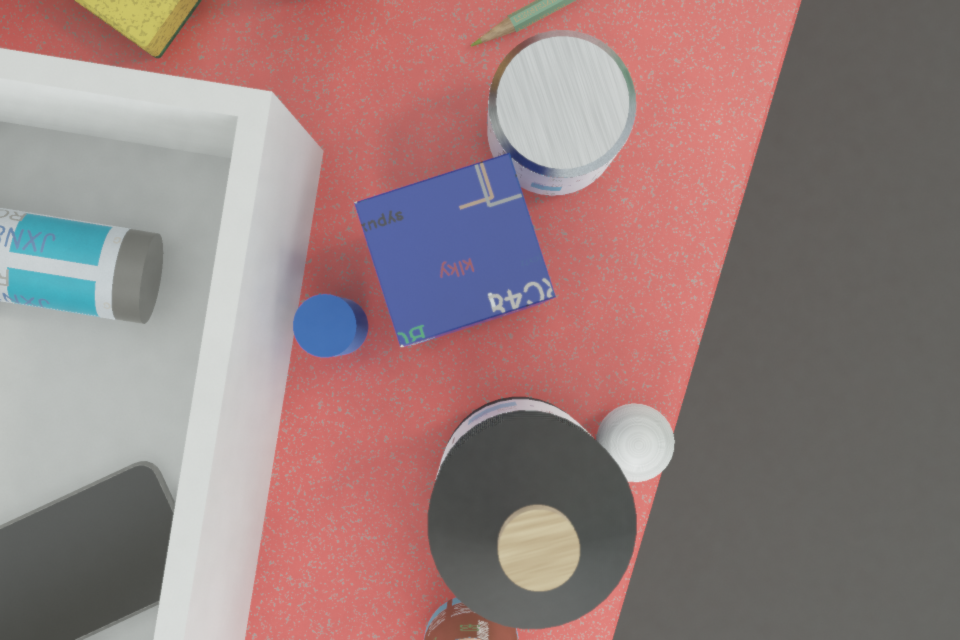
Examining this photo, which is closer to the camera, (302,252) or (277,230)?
(277,230)

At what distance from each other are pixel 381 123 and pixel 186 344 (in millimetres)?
166

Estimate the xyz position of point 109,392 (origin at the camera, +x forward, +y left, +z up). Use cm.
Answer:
(88.9, 20.9, -4.1)

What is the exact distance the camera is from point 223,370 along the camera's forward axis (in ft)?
2.20

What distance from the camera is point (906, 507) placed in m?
1.52

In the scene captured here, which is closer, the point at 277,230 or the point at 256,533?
the point at 277,230

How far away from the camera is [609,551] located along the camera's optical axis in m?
0.64

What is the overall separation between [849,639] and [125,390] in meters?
0.89

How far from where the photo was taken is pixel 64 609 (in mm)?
880

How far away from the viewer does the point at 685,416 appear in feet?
5.00

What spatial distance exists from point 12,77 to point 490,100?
234mm

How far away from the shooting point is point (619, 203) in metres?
0.89

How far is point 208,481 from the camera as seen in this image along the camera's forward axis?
0.67m

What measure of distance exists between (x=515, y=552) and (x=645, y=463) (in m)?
0.28

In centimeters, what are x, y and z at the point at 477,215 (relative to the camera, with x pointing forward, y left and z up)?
(70.5, 0.1, 4.7)

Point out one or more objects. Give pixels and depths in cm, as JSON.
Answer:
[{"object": "cylinder", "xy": [330, 326], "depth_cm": 80.5}, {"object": "bottle", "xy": [529, 516], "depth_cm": 58.0}]

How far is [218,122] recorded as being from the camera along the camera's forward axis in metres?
0.71

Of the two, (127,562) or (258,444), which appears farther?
(127,562)
